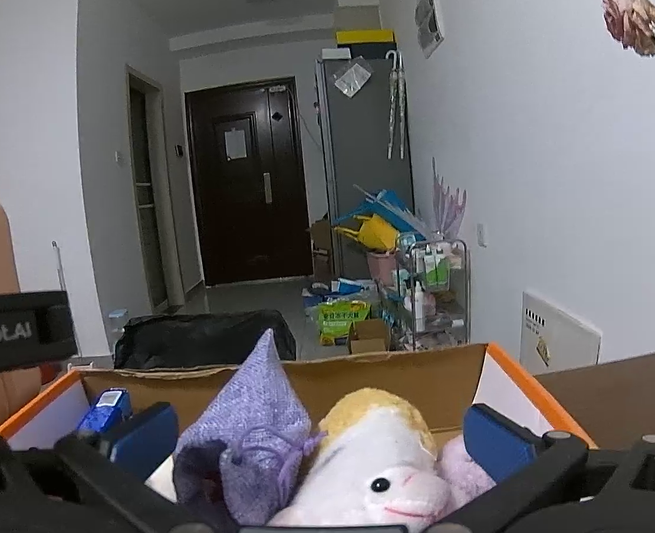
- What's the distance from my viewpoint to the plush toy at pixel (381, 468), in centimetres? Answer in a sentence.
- From the viewpoint of this photo, the plush toy at pixel (381, 468) is 14.0 cm away.
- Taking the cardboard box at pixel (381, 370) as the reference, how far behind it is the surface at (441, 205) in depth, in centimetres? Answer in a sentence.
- The camera's distance to the surface at (441, 205) is greater than its distance to the cardboard box at pixel (381, 370) by 183.3 cm.
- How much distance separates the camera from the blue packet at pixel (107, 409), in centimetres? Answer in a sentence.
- Judging by eye, the blue packet at pixel (107, 409) is 27.3 cm from the camera.
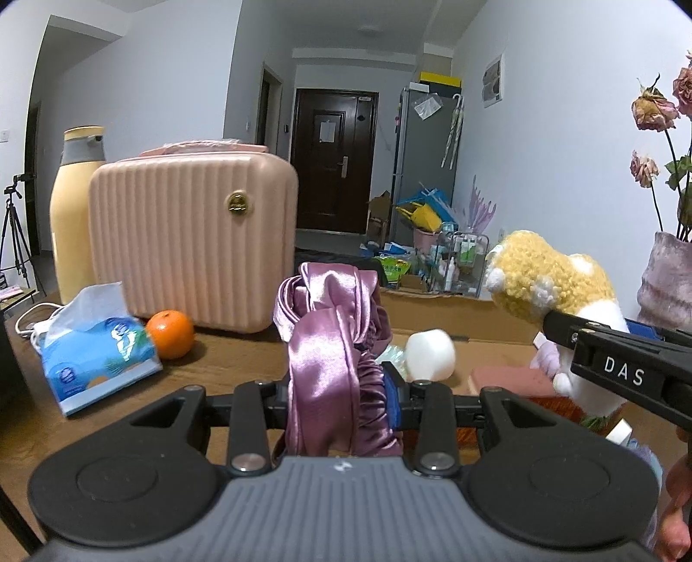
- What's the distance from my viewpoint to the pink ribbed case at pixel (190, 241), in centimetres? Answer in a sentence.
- From the viewpoint of this photo, the pink ribbed case at pixel (190, 241) is 36.5 cm away.
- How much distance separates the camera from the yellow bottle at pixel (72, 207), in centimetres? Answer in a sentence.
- Judging by eye, the yellow bottle at pixel (72, 207) is 36.7 cm from the camera.
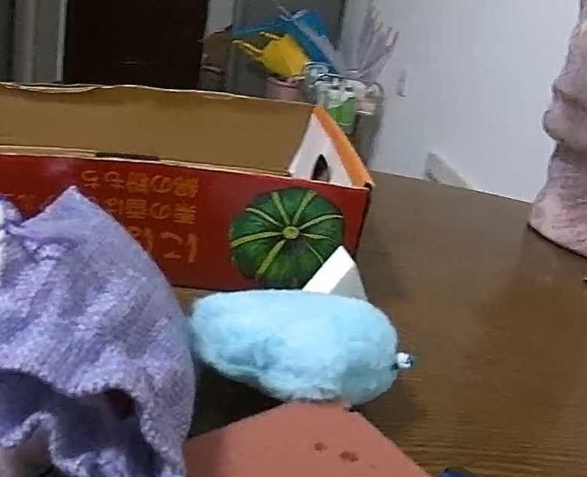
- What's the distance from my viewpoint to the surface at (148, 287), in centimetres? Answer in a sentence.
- From the viewpoint of this photo, the surface at (148, 287) is 16.5 cm away.
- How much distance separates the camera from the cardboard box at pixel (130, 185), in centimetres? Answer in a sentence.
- Judging by eye, the cardboard box at pixel (130, 185) is 27.4 cm from the camera.
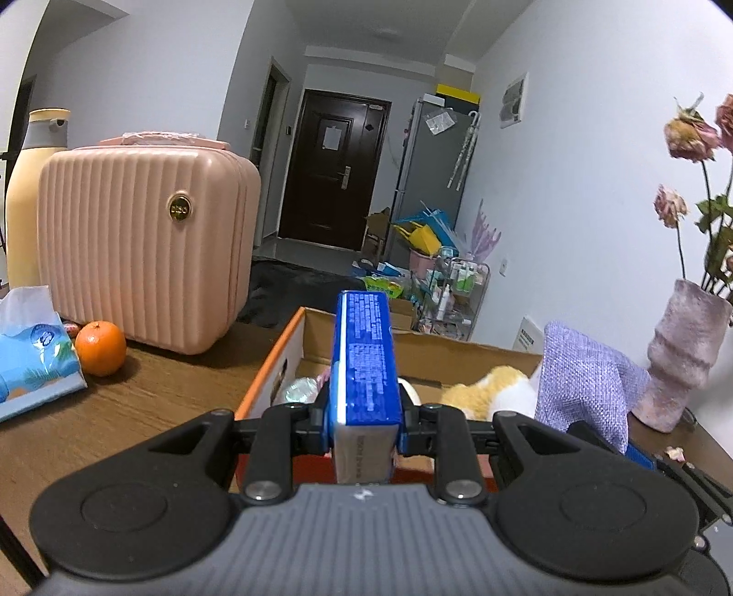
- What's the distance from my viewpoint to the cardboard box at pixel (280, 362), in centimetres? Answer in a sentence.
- From the viewpoint of this photo, the cardboard box at pixel (280, 362) is 30.8 cm away.
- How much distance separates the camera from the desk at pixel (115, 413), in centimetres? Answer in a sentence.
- Judging by eye, the desk at pixel (115, 413) is 25.1 cm from the camera.
